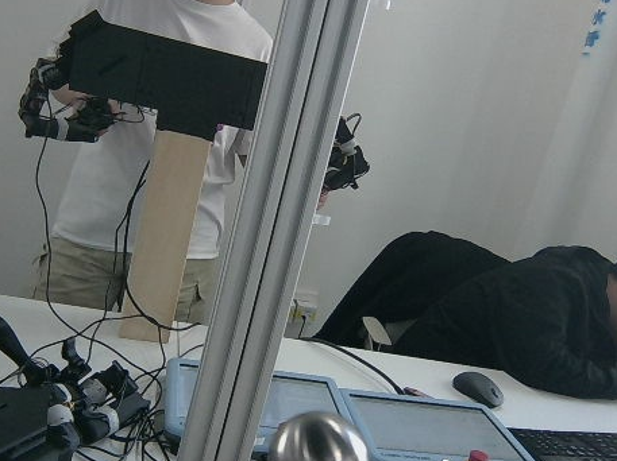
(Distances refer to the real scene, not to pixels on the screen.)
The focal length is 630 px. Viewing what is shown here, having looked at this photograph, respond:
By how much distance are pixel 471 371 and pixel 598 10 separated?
1.55m

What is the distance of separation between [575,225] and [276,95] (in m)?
2.10

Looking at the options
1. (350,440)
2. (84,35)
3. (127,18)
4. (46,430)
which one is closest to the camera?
(350,440)

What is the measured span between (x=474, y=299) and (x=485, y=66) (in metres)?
1.19

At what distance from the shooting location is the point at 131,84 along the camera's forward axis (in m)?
1.01

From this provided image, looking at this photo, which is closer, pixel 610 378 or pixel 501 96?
pixel 610 378

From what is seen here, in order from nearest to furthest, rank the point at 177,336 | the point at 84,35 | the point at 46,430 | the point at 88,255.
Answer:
the point at 46,430, the point at 84,35, the point at 177,336, the point at 88,255

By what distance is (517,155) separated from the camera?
2613 mm

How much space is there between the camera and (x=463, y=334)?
5.398ft

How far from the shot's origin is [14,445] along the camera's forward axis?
598mm

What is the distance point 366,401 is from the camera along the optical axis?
1088mm

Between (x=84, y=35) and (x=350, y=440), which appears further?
(x=84, y=35)

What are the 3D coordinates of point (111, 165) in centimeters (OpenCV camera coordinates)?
(-44.0, -14.6, 138.5)

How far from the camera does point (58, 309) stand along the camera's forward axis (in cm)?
118.3

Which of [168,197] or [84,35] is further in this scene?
[168,197]

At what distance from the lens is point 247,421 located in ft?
1.82

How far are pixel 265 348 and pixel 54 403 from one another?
1.163 ft

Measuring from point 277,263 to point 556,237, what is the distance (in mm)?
2097

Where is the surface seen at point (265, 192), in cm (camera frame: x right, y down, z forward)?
(-3.5, -3.1, 50.2)

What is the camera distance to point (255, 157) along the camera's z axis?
49.3cm

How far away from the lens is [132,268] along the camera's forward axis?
1.11m

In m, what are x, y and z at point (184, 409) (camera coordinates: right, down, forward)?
(-0.183, 0.263, 0.915)

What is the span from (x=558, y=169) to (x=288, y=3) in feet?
6.84
